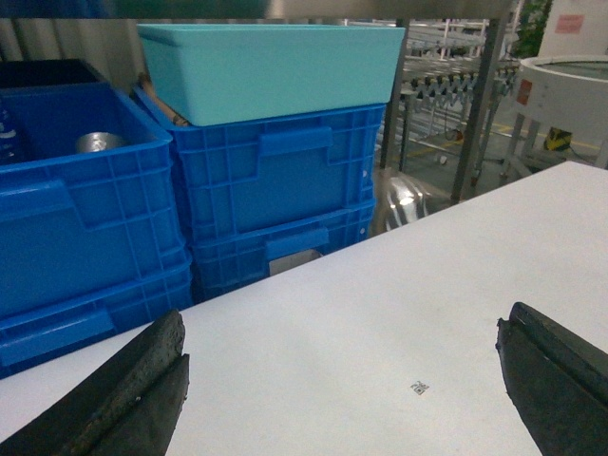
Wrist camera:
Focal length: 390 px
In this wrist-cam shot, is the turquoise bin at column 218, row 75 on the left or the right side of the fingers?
That's left.
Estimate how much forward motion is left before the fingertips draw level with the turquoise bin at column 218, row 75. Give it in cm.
Approx. 38.4 centimetres.
